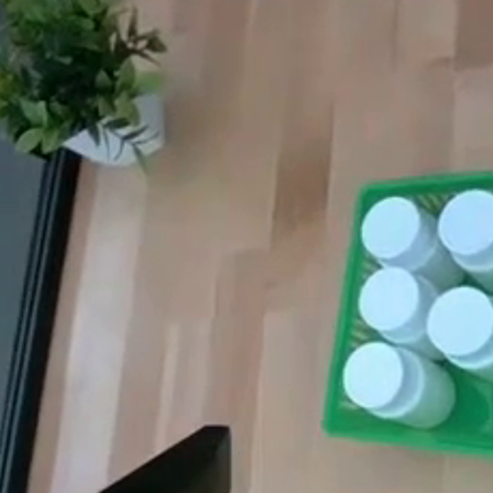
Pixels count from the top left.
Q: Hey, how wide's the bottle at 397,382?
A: That'd be about 3.9cm.
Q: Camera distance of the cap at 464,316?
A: 34.8cm, roughly.
